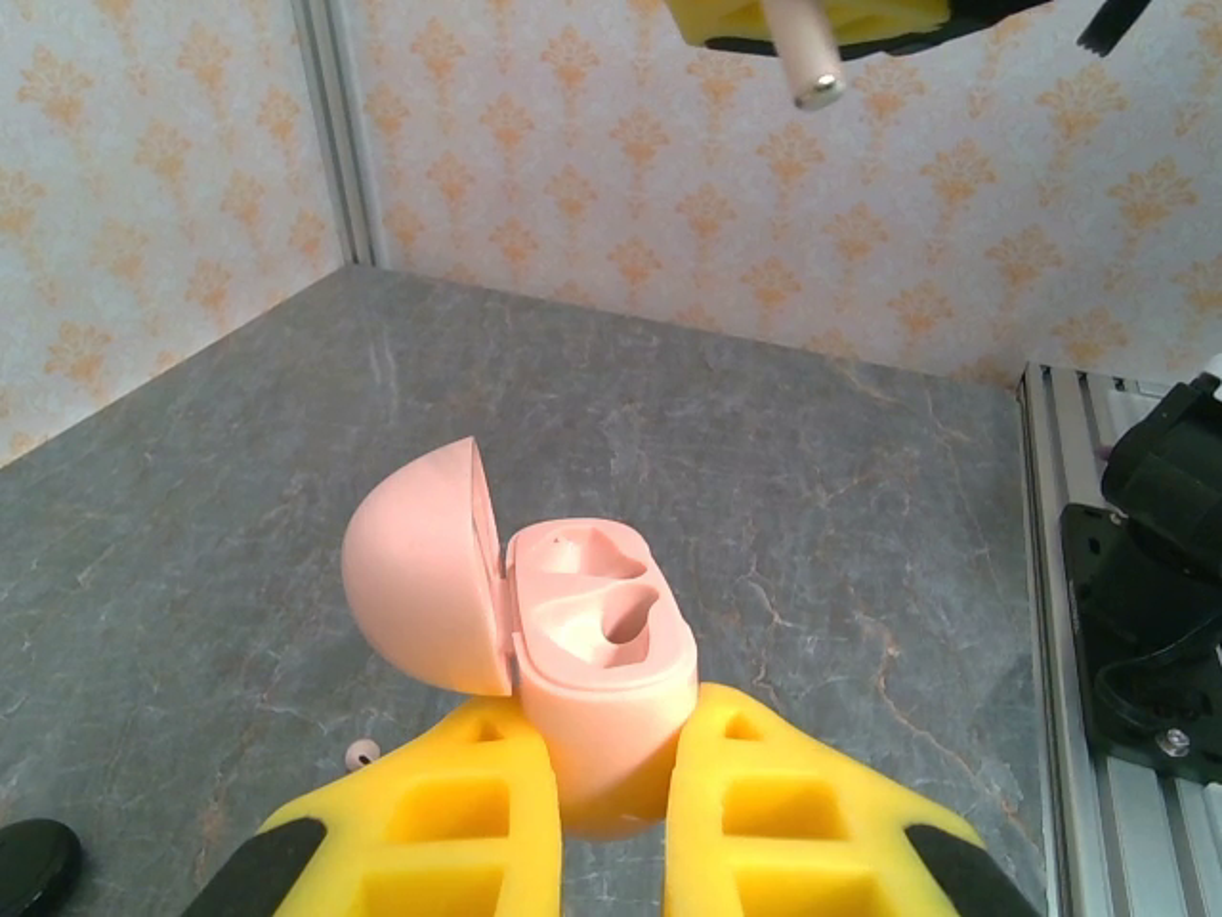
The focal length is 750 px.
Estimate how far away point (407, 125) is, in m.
0.79
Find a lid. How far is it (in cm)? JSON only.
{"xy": [422, 549], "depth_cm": 7.5}
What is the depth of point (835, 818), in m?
0.06
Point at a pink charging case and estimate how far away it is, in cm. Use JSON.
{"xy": [579, 612], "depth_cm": 9.2}
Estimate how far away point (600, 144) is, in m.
0.72
